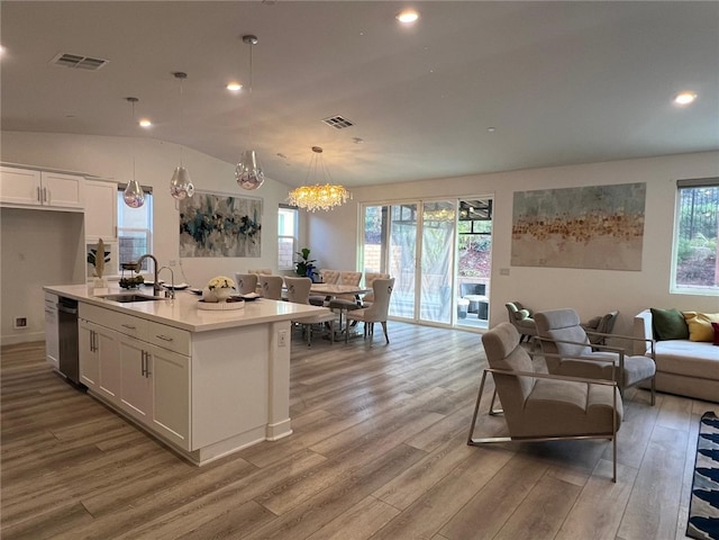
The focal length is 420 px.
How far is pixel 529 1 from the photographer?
9.41 feet

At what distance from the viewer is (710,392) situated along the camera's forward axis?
4008 mm

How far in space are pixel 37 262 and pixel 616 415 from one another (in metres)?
7.01

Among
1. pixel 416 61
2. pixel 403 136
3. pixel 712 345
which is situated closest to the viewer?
pixel 416 61

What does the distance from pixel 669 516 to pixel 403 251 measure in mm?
6219

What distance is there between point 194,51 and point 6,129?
12.2 feet

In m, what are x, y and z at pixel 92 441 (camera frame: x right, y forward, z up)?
(-1.90, 2.98, -1.22)

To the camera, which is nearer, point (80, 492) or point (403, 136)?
point (80, 492)

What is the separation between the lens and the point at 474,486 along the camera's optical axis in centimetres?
253

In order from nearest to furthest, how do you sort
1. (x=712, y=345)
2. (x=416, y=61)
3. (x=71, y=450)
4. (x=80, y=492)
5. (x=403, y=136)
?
(x=80, y=492)
(x=71, y=450)
(x=416, y=61)
(x=712, y=345)
(x=403, y=136)

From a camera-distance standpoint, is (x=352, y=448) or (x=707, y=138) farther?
(x=707, y=138)

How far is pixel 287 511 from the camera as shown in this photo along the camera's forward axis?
88.4 inches

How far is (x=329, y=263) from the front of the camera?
921 cm

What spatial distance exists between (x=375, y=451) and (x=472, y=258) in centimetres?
502

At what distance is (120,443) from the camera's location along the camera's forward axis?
295cm

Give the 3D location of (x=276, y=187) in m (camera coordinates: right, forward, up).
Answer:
(-1.74, 8.80, 1.74)

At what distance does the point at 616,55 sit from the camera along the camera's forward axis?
11.3 feet

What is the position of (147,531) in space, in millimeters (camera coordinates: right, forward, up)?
(-1045, 2059, -1289)

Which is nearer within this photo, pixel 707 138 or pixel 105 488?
pixel 105 488

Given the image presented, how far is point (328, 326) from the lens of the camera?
23.8ft

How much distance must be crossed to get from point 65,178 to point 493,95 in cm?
545

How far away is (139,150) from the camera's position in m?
6.64

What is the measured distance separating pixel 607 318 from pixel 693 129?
7.75 ft
